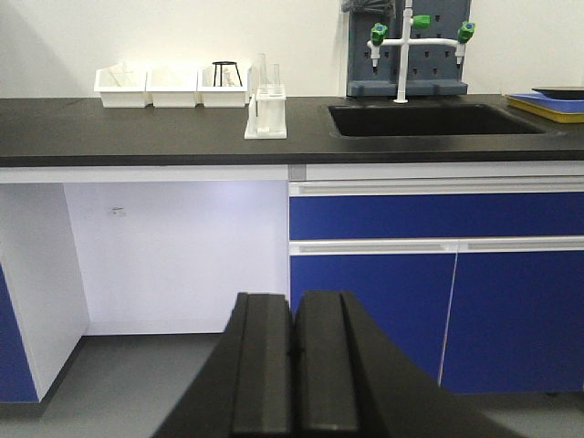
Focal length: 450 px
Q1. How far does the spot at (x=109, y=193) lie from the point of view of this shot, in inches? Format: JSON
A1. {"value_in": 53.4}

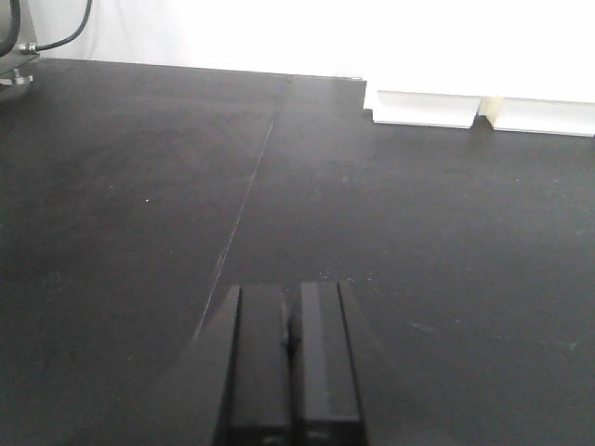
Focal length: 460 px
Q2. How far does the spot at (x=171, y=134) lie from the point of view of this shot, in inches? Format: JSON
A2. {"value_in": 22.5}

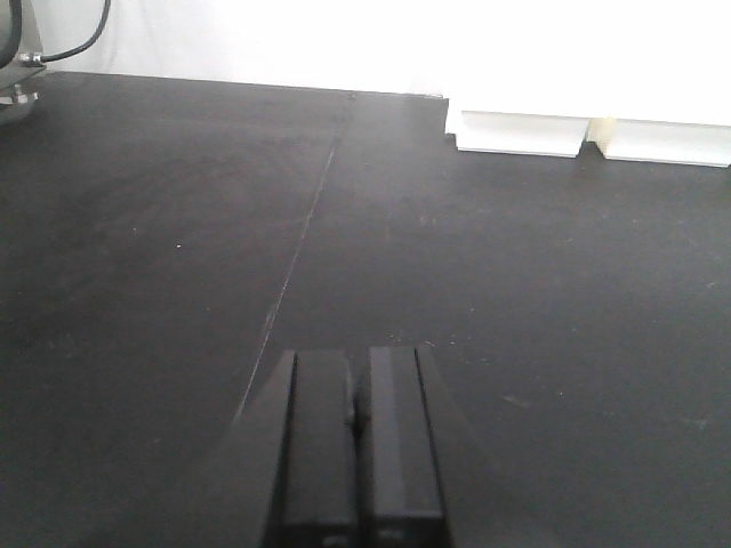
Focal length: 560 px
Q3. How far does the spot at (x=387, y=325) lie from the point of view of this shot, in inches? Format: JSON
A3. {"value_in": 14.4}

